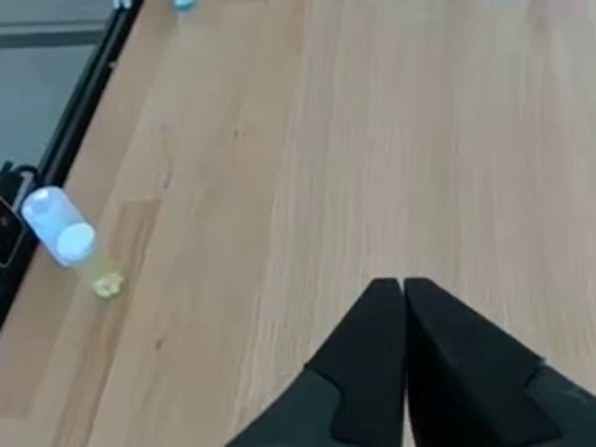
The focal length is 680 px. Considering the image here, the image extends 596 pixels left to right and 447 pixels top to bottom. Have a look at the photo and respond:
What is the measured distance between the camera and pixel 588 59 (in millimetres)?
367

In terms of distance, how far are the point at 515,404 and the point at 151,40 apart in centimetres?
68.1

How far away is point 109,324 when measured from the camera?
0.50m

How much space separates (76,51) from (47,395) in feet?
6.38

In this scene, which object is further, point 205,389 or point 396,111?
point 205,389

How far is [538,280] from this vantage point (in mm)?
293

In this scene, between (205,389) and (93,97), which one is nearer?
(205,389)

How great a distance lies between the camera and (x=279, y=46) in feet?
2.13

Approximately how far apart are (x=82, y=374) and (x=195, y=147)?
21.0 cm

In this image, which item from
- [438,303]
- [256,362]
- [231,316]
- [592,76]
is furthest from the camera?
[231,316]

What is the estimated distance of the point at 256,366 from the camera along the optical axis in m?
0.29

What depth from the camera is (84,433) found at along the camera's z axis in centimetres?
45.2

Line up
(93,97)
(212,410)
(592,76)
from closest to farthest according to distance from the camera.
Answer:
(592,76) → (212,410) → (93,97)

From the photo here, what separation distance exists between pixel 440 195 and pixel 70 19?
7.487 feet

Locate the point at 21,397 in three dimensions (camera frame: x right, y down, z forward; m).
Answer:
(-0.185, 0.117, 0.478)

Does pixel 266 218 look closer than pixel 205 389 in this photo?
No

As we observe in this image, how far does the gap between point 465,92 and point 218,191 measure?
0.812ft

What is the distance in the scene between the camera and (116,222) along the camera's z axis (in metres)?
0.56

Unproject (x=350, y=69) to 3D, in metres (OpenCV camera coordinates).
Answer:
(0.031, -0.091, 0.396)

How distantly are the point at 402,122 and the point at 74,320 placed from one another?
0.947 ft

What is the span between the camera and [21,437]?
0.46 metres

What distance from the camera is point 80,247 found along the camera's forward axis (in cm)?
46.8

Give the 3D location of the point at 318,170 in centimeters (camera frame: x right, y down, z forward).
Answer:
(1.2, -2.8, 35.3)
